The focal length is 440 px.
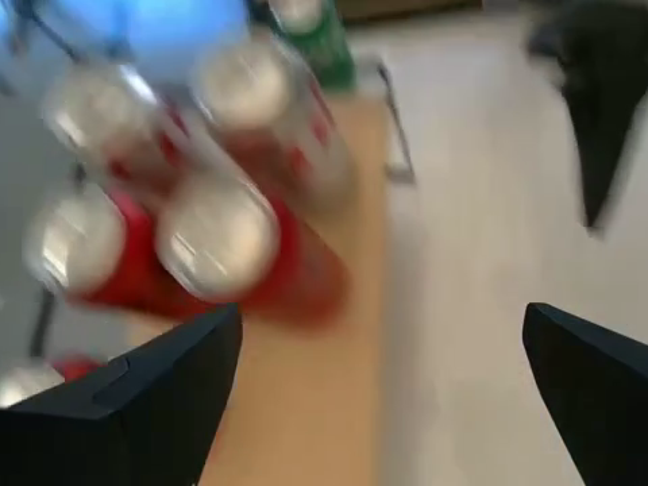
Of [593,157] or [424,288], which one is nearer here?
[593,157]

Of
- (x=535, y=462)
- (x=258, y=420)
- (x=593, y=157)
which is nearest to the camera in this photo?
(x=593, y=157)

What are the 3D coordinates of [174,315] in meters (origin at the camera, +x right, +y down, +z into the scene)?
(-0.090, 0.044, 0.265)

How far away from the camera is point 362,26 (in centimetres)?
55.1

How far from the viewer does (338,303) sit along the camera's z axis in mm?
285

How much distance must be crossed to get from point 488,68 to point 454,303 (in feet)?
0.872

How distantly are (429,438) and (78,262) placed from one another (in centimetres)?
32.1

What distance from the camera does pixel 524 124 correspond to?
17.72 inches

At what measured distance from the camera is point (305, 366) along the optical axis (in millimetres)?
287

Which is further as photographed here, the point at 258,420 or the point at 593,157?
the point at 258,420

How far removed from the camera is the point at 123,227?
21.1cm

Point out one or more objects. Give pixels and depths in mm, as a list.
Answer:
- can tops (216, 236): 188 mm

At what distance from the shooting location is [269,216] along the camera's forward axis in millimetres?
188

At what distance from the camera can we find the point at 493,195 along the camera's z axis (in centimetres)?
43.7

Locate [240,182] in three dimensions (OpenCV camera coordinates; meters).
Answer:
(-0.037, -0.027, 0.197)

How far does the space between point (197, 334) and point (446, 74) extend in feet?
1.600

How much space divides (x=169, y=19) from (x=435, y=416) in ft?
2.181

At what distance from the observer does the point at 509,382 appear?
1.249ft
